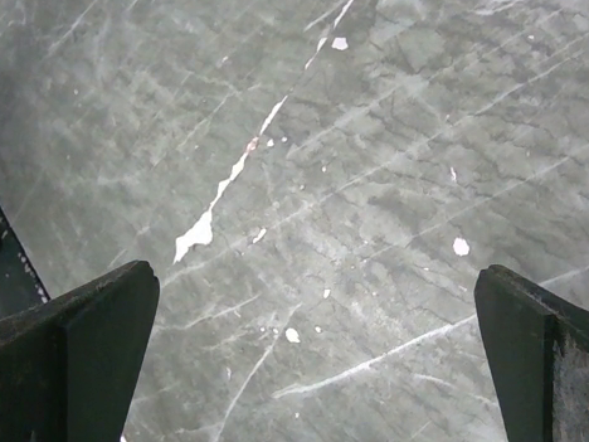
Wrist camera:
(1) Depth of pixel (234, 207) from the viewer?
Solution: Roughly 11.5 in from the viewpoint.
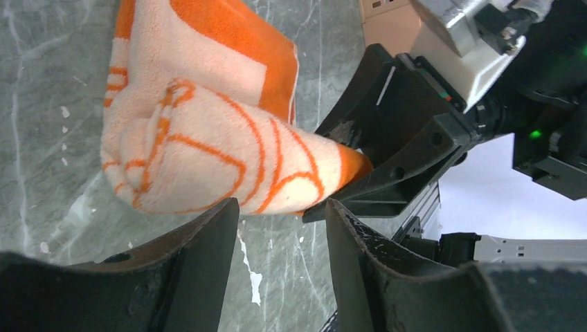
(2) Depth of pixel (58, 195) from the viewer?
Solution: Roughly 7.1 in from the viewpoint.
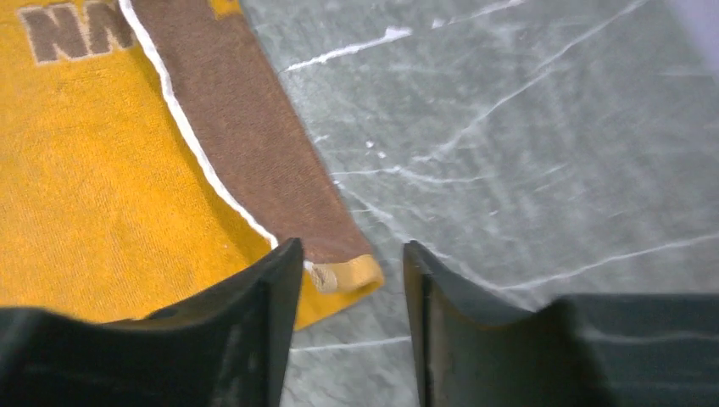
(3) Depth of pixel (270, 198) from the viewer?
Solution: Roughly 8.5 in from the viewpoint.
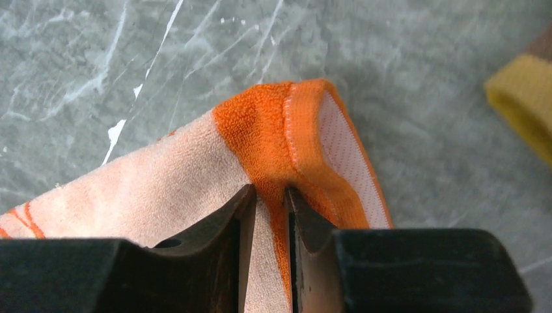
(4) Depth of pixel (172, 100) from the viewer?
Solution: Roughly 7.0 in from the viewpoint.
